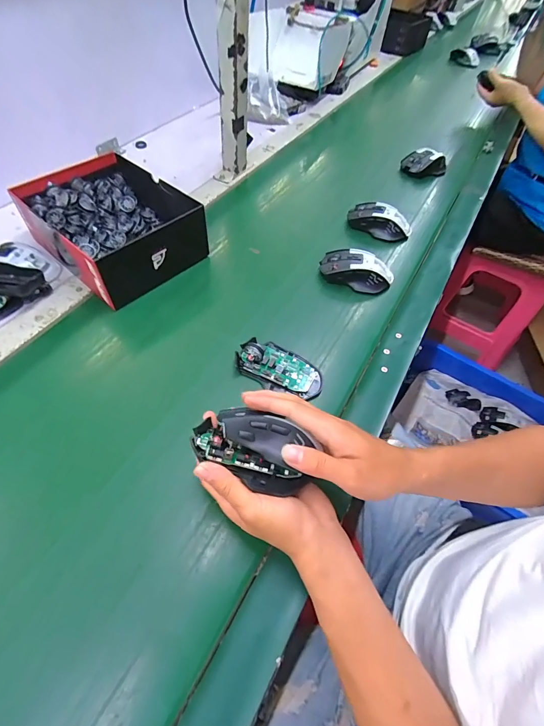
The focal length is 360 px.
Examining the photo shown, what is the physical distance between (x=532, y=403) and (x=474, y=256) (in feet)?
1.53

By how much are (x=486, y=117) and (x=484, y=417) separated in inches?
33.14

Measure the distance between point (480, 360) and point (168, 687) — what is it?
1395mm

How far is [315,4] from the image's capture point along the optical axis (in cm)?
102.1

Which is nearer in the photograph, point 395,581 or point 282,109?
point 395,581

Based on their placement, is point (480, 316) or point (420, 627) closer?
point (420, 627)

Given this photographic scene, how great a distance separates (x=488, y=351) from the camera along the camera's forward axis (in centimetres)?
132.0

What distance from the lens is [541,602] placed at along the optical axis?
0.26 meters

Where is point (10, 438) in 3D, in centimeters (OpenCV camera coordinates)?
(-29.6, 8.5, 40.5)

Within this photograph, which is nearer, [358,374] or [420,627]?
[420,627]

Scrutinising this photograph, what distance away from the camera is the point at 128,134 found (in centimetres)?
91.5

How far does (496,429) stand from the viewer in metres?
1.03

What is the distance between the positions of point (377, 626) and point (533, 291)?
1.17 metres

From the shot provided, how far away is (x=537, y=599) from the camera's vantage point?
10.59 inches

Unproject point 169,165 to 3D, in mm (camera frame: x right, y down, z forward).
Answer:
(-222, -428, 771)

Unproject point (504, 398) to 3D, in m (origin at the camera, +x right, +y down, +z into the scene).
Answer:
(0.698, 0.106, 1.092)

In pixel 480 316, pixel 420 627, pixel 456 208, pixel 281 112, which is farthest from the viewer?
pixel 480 316

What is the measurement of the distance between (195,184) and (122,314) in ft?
1.20

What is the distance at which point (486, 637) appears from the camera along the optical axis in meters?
0.29

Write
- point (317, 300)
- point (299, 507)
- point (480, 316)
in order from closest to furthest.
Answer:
point (299, 507) → point (317, 300) → point (480, 316)

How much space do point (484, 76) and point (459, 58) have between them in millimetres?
549

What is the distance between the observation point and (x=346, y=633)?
0.968 ft

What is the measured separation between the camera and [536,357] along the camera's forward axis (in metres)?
1.23
